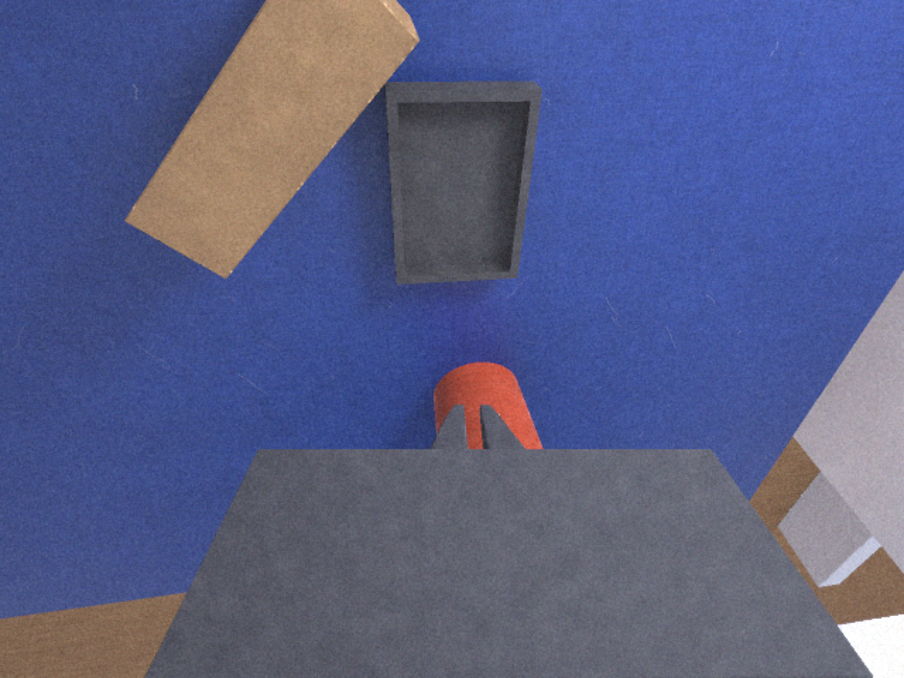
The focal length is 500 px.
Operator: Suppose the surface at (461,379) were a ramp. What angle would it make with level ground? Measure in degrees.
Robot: approximately 87°
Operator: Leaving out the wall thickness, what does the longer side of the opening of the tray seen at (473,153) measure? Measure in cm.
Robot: approximately 10.5 centimeters
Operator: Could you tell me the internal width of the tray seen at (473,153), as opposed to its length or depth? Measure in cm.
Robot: approximately 6.9 centimeters
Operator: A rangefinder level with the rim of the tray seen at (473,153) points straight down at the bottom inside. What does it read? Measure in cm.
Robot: approximately 1.1 centimeters
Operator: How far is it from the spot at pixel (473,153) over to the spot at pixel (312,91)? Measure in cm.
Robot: approximately 10.8 centimeters
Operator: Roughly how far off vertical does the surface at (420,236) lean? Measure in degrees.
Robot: approximately 90°
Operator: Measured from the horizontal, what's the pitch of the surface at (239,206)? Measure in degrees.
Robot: approximately 0°
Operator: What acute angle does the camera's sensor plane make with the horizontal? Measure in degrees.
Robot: approximately 41°
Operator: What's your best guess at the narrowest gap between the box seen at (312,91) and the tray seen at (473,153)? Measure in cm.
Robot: approximately 1.0 centimeters
